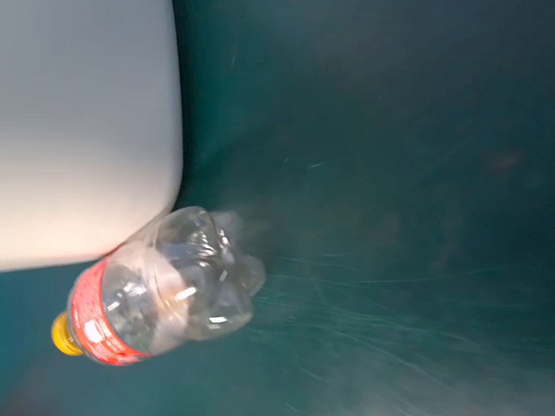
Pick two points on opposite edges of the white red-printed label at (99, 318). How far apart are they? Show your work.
Physical size ≈ 5.1 cm
Edges: (81, 274), (118, 364)
Size in the image = √((118 - 81)² + (364 - 274)²) = 97 px
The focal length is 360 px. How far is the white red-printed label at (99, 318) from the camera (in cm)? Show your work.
Distance from the camera = focal length · physical size / size in the image = 360 · 5.1 / 97 = 18.9 cm
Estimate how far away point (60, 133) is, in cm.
15.0
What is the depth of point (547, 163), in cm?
12.7
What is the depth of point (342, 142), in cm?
17.0
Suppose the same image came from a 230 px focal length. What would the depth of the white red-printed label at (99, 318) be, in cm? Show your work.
Distance from the camera = focal length · physical size / size in the image = 230 · 5.1 / 97 = 12.1 cm
